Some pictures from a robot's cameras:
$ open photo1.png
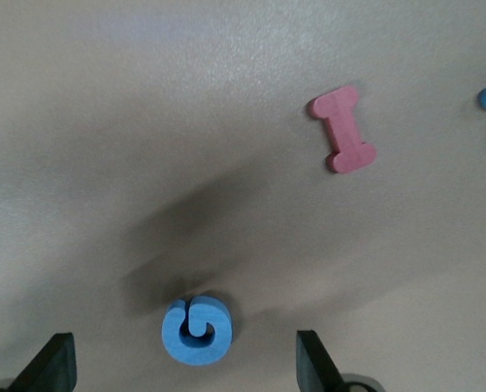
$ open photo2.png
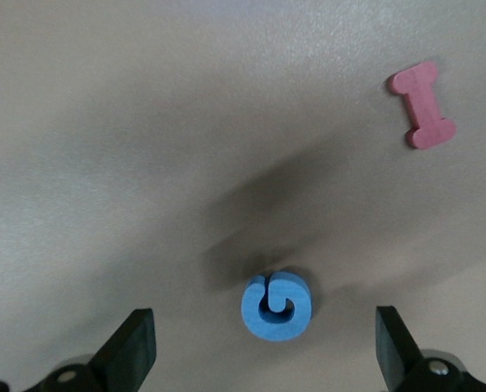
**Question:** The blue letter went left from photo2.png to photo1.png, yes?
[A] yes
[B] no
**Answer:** A

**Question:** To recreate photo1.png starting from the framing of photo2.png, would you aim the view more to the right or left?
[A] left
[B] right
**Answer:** B

